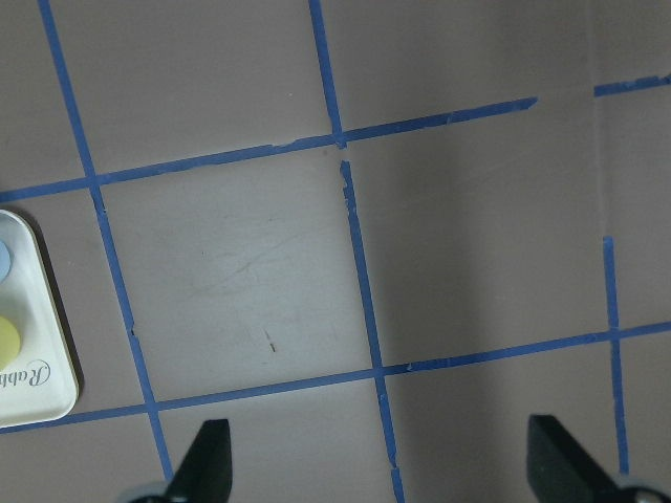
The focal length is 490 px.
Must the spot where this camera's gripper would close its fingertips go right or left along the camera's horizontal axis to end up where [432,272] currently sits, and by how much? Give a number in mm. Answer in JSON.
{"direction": "right", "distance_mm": 80}

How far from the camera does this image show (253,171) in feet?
1.513

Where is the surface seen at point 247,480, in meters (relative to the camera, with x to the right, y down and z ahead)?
(-0.098, 0.246, 0.527)

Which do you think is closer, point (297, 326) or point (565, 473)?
point (565, 473)

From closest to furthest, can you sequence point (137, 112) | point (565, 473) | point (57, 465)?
point (565, 473)
point (137, 112)
point (57, 465)

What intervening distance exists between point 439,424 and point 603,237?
0.251 metres

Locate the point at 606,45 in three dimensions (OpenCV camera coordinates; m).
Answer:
(0.242, -0.188, 0.437)

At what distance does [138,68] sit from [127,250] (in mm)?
172

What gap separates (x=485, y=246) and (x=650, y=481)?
1.061 ft

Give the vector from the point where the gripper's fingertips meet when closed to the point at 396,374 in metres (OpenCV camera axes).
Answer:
(0.048, 0.068, 0.341)

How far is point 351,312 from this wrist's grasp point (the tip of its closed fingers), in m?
0.328

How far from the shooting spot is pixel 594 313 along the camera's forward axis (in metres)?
0.487

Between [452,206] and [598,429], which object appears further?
[598,429]

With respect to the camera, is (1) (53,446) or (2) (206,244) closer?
(2) (206,244)

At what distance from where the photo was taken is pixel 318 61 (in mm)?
441

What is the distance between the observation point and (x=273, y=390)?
1.660 ft

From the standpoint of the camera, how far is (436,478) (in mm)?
525

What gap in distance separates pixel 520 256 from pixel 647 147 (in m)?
0.153

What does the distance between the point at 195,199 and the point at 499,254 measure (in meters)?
0.299

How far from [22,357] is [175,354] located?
0.517ft

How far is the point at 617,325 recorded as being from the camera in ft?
1.605

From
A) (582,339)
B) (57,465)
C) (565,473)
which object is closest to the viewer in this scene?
(565,473)

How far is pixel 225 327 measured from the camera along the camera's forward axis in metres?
0.492

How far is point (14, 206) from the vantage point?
0.469 m

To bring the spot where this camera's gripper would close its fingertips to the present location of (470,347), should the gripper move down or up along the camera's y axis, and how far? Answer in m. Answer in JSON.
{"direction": "down", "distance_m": 0.038}

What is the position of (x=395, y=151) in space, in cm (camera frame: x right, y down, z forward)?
(5.4, -9.6, 45.7)

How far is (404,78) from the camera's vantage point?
0.443 m
